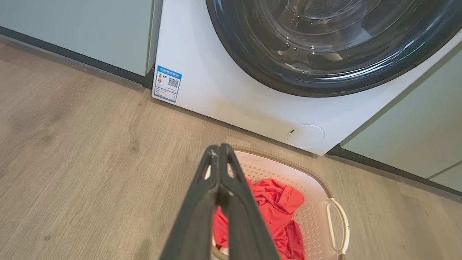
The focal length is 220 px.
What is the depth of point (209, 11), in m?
0.426
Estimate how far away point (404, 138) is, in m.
0.649
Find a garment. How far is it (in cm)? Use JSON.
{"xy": [279, 199], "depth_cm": 50.1}
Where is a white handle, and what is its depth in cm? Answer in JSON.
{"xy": [342, 249], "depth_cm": 39.6}
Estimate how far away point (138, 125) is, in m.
0.612
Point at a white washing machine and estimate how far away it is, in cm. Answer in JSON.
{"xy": [293, 47], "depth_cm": 47.4}
